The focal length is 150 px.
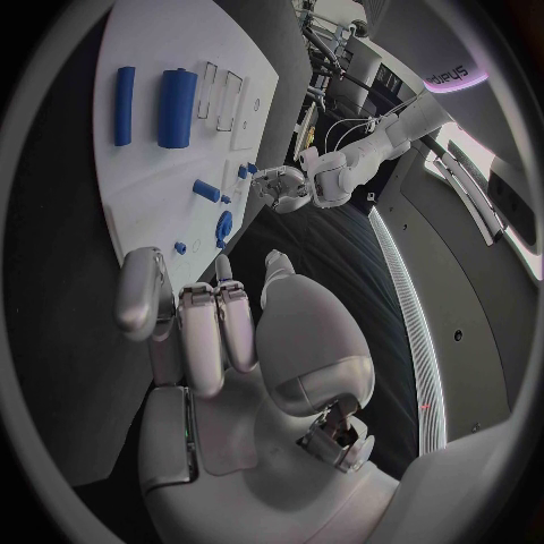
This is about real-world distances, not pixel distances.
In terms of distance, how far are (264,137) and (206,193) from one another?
0.308m

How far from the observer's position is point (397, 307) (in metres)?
1.263

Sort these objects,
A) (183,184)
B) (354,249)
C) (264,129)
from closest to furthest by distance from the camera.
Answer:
(183,184)
(264,129)
(354,249)

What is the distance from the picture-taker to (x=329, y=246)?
1.329 m

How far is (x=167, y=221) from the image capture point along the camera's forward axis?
162 millimetres

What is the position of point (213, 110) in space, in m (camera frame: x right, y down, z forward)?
(-0.069, -0.165, 0.147)

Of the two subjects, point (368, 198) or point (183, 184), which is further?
point (368, 198)

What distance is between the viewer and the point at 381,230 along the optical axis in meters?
2.059

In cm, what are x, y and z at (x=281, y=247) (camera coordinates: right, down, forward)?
(9.6, -13.3, 104.9)

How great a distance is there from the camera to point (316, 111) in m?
1.541

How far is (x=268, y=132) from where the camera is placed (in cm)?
38.3

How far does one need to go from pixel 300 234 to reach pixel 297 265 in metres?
0.330

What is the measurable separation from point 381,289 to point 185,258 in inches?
66.78

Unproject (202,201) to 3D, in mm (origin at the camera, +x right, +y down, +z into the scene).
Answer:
(-105, -91, 225)

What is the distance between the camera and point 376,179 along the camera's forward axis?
89.45 inches

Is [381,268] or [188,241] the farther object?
[381,268]

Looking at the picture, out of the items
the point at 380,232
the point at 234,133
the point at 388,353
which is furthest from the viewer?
the point at 380,232

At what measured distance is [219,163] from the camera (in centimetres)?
23.7

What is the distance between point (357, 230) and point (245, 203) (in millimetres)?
1996

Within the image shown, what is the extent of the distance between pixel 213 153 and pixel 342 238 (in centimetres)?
162.4

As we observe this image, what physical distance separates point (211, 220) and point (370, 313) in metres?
1.257

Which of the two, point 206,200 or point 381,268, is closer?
point 206,200

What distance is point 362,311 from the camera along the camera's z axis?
1.035 metres
